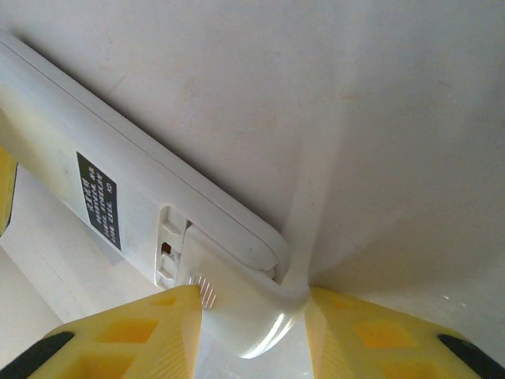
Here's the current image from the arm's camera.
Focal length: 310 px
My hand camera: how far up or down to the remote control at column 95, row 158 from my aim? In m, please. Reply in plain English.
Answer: The vertical component of the remote control at column 95, row 158's offset from the gripper axis, in the wrist image, is 0.041 meters up.
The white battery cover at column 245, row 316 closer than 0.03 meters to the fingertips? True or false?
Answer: True
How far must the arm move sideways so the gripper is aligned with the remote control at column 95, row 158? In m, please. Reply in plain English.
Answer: I need to move sideways to line up with the remote control at column 95, row 158, and the move is 0.045 meters to the left.
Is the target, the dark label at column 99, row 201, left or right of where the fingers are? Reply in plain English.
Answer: The lateral correction needed for the dark label at column 99, row 201 is to the left.
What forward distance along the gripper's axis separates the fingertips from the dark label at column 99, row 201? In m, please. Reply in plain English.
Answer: Moving straight along its axis, the tool tip reaches the level of the dark label at column 99, row 201 after 0.017 meters.
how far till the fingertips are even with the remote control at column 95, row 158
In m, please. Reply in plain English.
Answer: Along the tool axis, the remote control at column 95, row 158 sits beyond the tool tip by 0.012 meters.
